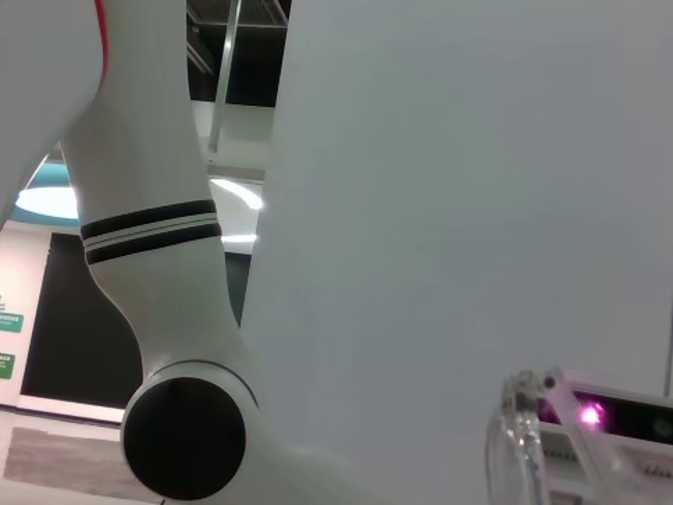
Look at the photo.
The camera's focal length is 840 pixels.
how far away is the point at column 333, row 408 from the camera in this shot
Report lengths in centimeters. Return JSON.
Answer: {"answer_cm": 78}
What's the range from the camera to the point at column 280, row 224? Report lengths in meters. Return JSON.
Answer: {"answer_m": 0.82}
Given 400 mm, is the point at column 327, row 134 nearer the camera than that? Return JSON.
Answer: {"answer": false}
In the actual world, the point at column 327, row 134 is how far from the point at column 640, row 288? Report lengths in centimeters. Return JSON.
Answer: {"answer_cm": 33}
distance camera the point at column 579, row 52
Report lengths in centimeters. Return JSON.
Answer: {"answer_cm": 79}
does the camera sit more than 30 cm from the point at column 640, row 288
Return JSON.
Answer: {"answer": true}
